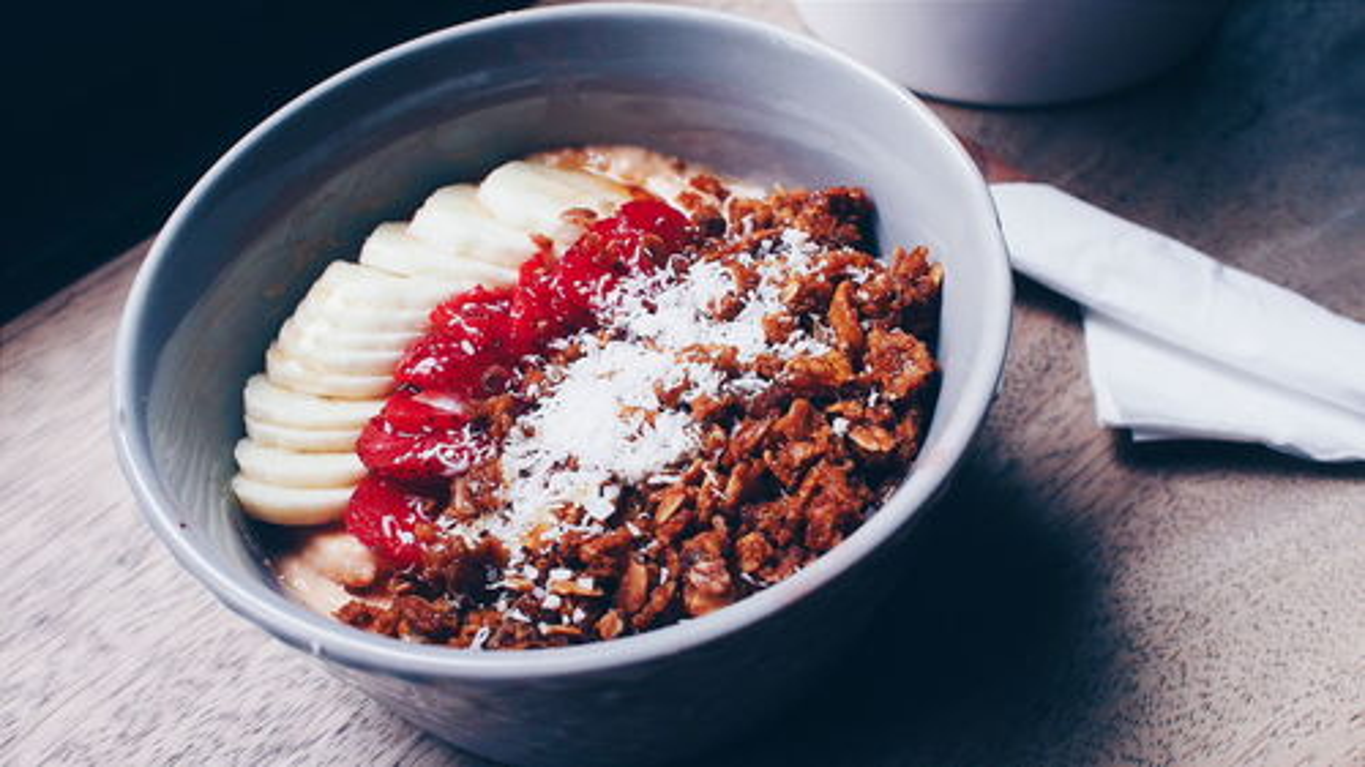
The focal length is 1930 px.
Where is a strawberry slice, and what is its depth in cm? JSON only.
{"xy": [389, 519], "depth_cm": 31.6}
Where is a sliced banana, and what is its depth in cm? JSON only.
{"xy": [383, 326], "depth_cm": 33.8}
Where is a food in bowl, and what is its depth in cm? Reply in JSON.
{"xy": [588, 399], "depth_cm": 31.5}
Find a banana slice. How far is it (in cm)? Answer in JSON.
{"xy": [429, 257], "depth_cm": 35.0}
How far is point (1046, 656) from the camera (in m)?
0.32
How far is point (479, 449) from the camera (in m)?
0.32
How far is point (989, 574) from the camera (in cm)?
33.3
